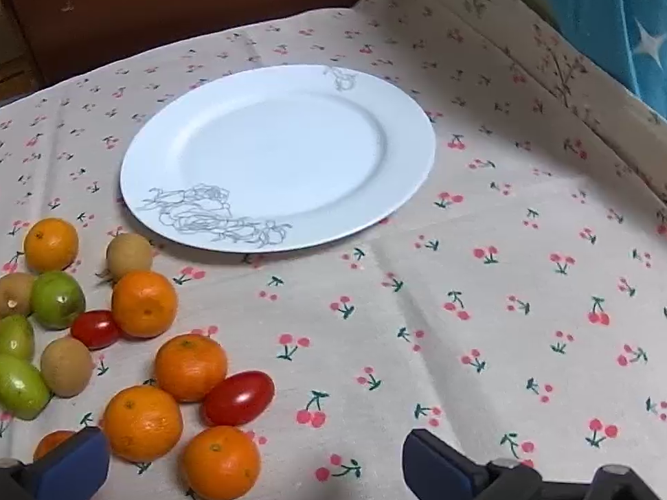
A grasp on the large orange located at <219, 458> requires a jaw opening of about 1 in.
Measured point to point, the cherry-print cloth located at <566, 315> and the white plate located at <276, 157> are 8 in apart.
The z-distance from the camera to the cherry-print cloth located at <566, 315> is 9 in.
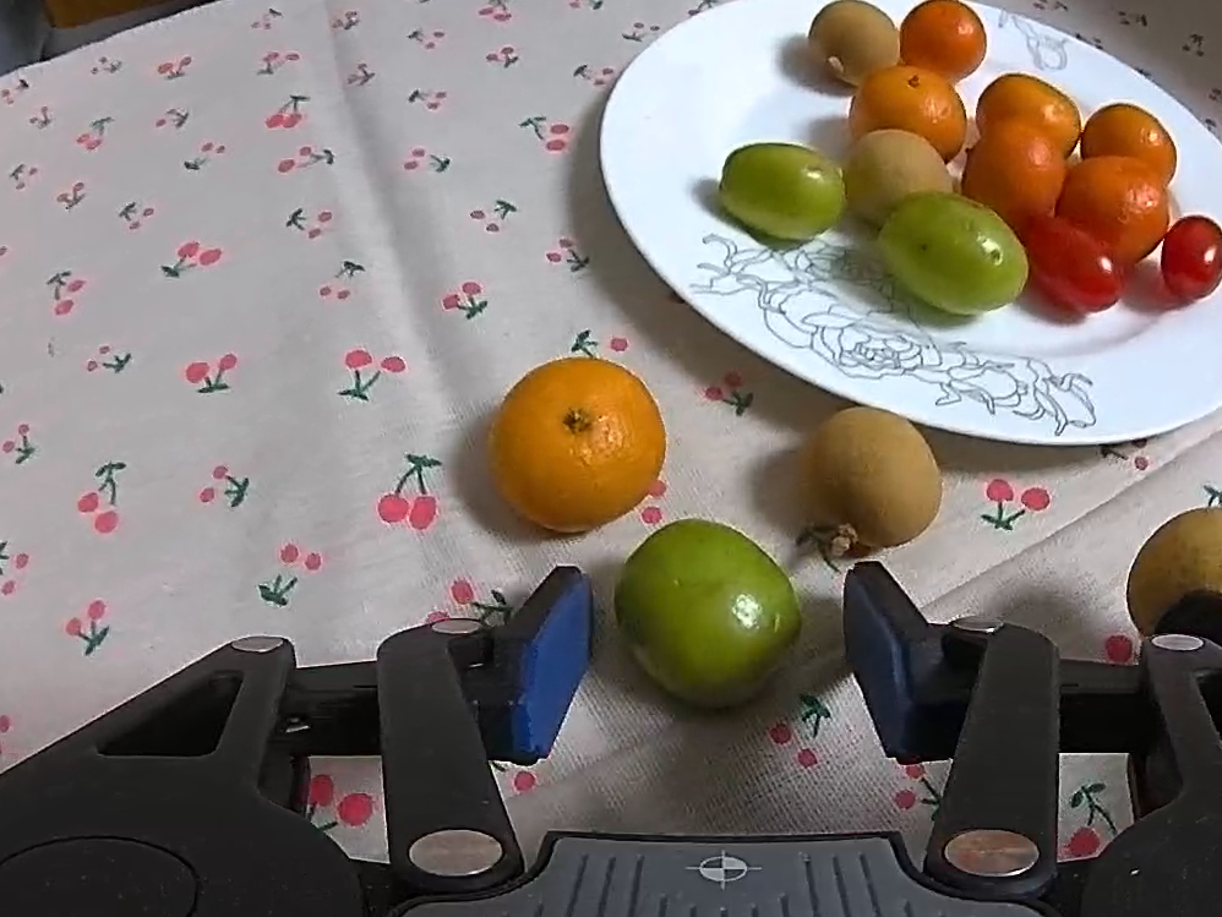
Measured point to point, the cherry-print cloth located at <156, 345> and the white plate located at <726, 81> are 7 in apart.
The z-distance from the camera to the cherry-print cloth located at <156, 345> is 8 in.
